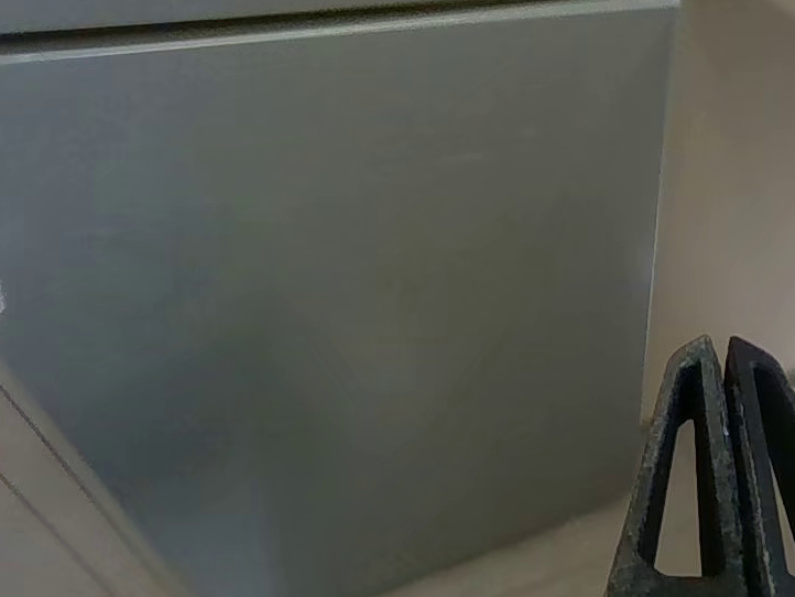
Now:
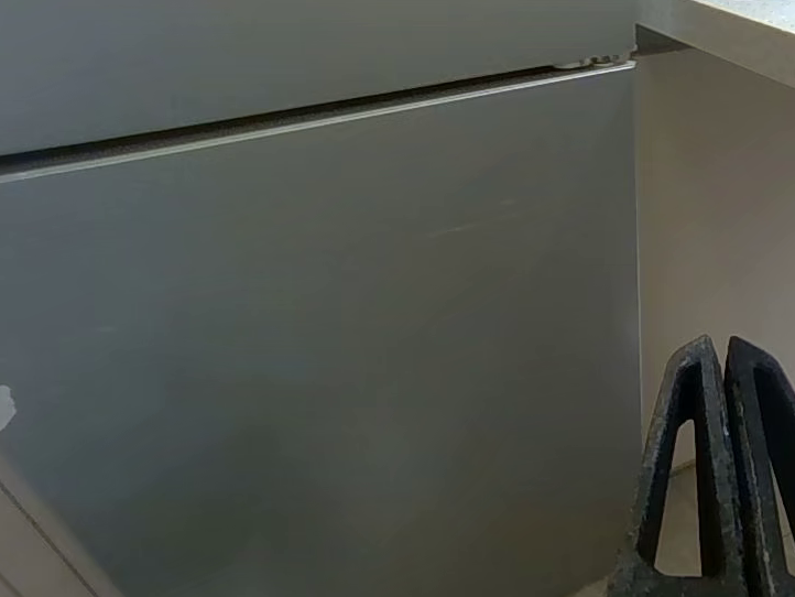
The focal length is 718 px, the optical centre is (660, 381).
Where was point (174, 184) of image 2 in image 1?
[180, 82]
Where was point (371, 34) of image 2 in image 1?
out of view
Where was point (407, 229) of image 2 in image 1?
[424, 152]
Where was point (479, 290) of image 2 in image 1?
[493, 221]
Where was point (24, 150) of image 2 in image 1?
[18, 30]
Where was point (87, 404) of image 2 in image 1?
[82, 305]
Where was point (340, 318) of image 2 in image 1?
[348, 238]
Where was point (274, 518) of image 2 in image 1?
[268, 432]
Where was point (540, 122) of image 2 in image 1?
[572, 50]
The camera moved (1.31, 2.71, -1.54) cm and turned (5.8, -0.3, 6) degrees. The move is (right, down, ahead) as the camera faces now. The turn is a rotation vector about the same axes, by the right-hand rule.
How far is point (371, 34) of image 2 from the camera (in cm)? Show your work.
Match in image 1: out of view, so can't triangulate
Depth ~ 60.7 cm
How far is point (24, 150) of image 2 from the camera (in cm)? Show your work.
Match in image 1: (18, 30)
Lens distortion: small
Corrected for the turn = (18, 30) rotated by (-5.8, 0.3, -6) degrees = (21, 182)
Disparity in y = 182 - 150 = 32 px
Pixels from centre = 182 - 381 = -199 px
Depth = (focal length * move down - pixels from centre * move ahead) / disparity = (718 * 2.71 - (-199) * (-1.54)) / 32 = (1945.78 - 306.46) / 32 = 1639.32 / 32 = 51.2 cm
